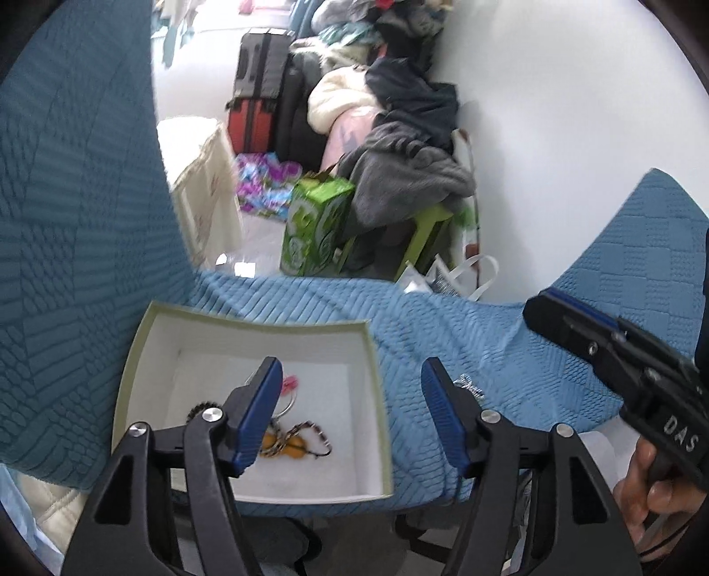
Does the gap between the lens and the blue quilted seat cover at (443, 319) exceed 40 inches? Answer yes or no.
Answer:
no
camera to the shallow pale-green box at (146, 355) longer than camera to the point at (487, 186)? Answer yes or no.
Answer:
no
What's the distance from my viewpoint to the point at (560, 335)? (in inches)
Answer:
~3.5 inches
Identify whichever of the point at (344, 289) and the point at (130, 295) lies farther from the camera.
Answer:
the point at (344, 289)
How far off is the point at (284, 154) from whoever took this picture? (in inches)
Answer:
~50.9 inches
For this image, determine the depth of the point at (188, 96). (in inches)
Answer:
~53.4 inches
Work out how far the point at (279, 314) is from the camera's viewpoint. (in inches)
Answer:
~15.2 inches
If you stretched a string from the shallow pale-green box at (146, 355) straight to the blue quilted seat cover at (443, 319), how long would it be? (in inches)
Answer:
~17.2 inches
